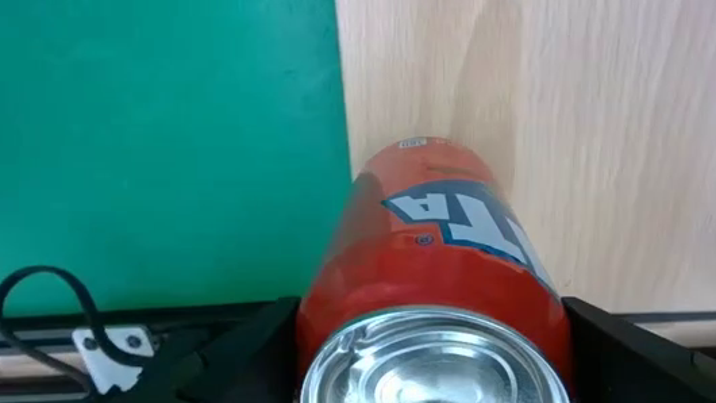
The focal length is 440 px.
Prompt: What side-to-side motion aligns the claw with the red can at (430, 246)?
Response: left by 0.2 centimeters

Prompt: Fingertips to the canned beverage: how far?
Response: 3.4 centimeters

